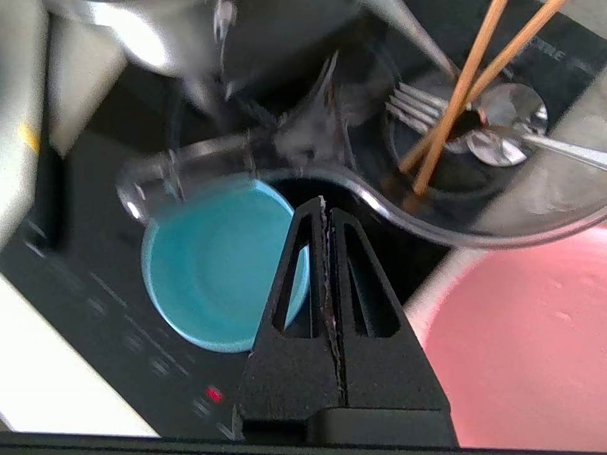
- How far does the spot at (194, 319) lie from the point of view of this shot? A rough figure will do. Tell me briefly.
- Estimated at 0.30 meters.
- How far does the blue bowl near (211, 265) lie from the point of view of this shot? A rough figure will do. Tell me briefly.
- Estimated at 0.32 meters.
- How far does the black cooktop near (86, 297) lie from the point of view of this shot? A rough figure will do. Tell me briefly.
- Estimated at 0.34 meters.
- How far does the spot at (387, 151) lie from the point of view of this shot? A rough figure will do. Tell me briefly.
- Estimated at 0.31 meters.
